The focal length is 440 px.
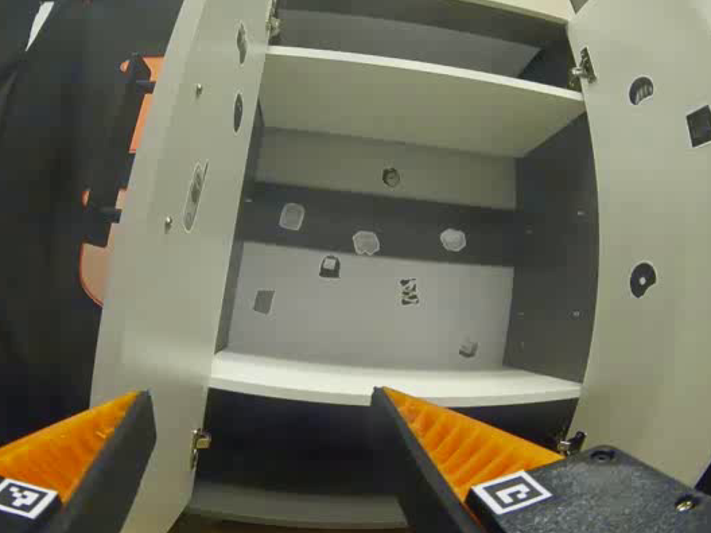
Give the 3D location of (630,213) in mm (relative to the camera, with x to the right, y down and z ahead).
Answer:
(336, -50, 440)

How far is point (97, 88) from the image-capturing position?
2.663ft

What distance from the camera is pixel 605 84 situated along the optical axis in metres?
0.470

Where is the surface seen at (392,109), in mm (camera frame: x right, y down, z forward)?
(65, -271, 628)

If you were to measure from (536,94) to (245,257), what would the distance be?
0.545 m

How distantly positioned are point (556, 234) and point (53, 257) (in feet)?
3.274

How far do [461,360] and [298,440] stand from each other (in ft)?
1.072

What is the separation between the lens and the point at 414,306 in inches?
29.62

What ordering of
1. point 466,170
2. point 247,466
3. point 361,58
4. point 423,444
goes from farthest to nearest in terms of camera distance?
point 466,170, point 247,466, point 361,58, point 423,444

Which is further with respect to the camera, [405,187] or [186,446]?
[405,187]

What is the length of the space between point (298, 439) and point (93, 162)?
0.789 meters

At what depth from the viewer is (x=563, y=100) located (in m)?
0.533

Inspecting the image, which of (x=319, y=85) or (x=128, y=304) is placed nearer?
(x=128, y=304)

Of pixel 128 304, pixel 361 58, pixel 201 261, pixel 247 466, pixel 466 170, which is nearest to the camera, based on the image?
pixel 128 304

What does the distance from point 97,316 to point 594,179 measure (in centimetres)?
96.7

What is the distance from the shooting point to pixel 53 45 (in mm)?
782

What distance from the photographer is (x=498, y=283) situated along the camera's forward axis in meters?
0.777

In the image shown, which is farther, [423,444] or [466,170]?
[466,170]

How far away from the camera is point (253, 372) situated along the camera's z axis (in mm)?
509

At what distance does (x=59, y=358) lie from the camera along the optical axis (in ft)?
2.615

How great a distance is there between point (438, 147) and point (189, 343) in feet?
2.020

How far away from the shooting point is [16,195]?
731mm

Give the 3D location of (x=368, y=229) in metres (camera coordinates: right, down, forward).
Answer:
(0.023, -0.071, 0.743)
